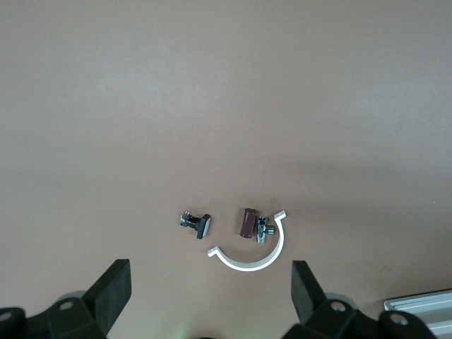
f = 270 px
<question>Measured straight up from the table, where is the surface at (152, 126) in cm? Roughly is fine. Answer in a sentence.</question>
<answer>It's 0 cm up.</answer>
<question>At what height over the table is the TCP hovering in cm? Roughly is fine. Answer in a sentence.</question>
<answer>The drop is 44 cm.</answer>
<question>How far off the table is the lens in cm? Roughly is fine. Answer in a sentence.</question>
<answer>The camera is at 59 cm.</answer>
